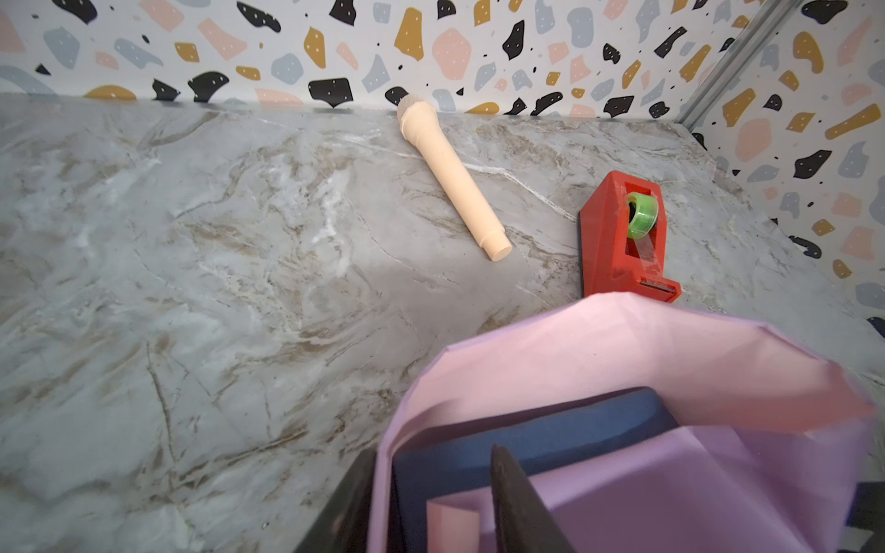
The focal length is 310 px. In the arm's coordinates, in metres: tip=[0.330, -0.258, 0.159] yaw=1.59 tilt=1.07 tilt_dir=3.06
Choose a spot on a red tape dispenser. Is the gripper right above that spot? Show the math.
Red tape dispenser: pixel (622, 217)
Spot straight below the gripper: (427, 475)
Offset right in the picture ≈ 0.204 m
Offset up in the picture ≈ 0.217 m
Picture right, in the arm's axes = (cos(yaw), sin(yaw)) = (cos(1.59), sin(1.59)) = (-0.019, 1.000)
Picture up, in the arm's axes = (-sin(yaw), cos(yaw)) = (-1.000, -0.019)
Move = offset right × picture right + offset up × picture up = 0.204 × (-0.019, 1.000) + 0.217 × (-1.000, -0.019) = (-0.221, 0.200) m
Goal = tip + move = (0.330, -0.258) + (-0.221, 0.200) = (0.109, -0.058) m
Length of the move = √((-0.221)² + 0.200²) = 0.298 m
Lined up (within 0.02 m)? 0.298 ≥ 0.02, so no
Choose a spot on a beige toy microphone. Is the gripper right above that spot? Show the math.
Beige toy microphone: pixel (416, 114)
Spot straight below the gripper: (427, 475)
Offset right in the picture ≈ -0.004 m
Offset up in the picture ≈ 0.365 m
Picture right, in the arm's axes = (cos(yaw), sin(yaw)) = (cos(1.59), sin(1.59)) = (-0.019, 1.000)
Picture up, in the arm's axes = (-sin(yaw), cos(yaw)) = (-1.000, -0.019)
Move = offset right × picture right + offset up × picture up = -0.004 × (-0.019, 1.000) + 0.365 × (-1.000, -0.019) = (-0.365, -0.011) m
Goal = tip + move = (0.330, -0.258) + (-0.365, -0.011) = (-0.035, -0.269) m
Length of the move = √((-0.365)² + (-0.011)²) = 0.365 m
Lined up (within 0.02 m)? 0.365 ≥ 0.02, so no
